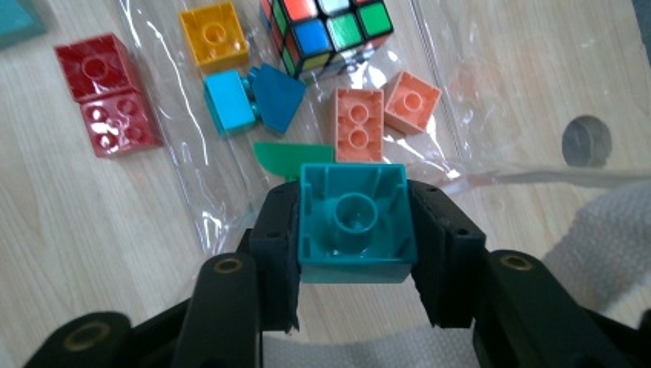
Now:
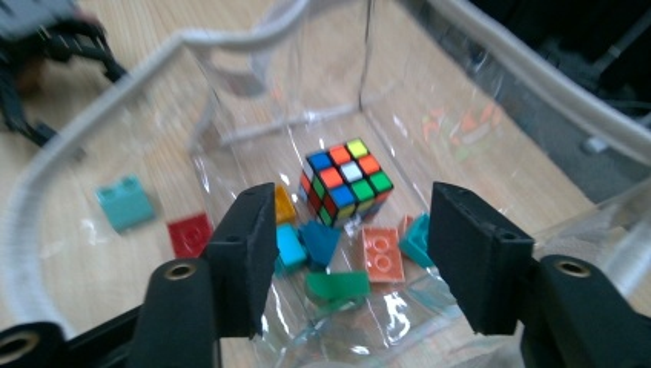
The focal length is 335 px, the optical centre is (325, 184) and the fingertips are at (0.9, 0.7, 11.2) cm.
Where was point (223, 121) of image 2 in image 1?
out of view
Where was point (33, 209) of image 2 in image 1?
out of view
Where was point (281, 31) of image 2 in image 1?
out of view
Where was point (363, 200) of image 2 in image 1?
[343, 47]
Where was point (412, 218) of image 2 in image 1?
[409, 76]
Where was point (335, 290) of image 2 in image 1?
[290, 166]
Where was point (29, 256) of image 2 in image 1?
out of view
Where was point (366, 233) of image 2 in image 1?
[340, 96]
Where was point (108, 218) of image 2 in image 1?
out of view
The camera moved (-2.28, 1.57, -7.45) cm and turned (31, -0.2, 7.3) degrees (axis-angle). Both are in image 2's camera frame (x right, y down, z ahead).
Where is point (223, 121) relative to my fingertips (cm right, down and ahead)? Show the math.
Match in image 1: out of view, so can't triangulate
Estimated depth ≈ 34.4 cm
Right of the camera = (x − centre x) × depth ÷ focal length = (223 − 325) × 34.4 ÷ 335 = -10.5 cm
Down from the camera = (y − centre y) × depth ÷ focal length = (121 − 184) × 34.4 ÷ 335 = -6.5 cm
From the fingertips = (right, down, depth) − fingertips = (-10.5, -6.5, 34.4) − (0.9, 0.7, 11.2) = (-11.4, -7.2, 23.2) cm
Between the fingers? no
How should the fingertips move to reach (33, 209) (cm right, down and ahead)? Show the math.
Match in image 1: out of view, so can't triangulate
Estimated depth ≈ 13.9 cm
Right of the camera = (x − centre x) × depth ÷ focal length = (33 − 325) × 13.9 ÷ 335 = -12.1 cm
Down from the camera = (y − centre y) × depth ÷ focal length = (209 − 184) × 13.9 ÷ 335 = 1.0 cm
From the fingertips = (right, down, depth) − fingertips = (-12.1, 1.0, 13.9) − (0.9, 0.7, 11.2) = (-13.0, 0.3, 2.7) cm
Between the fingers? no
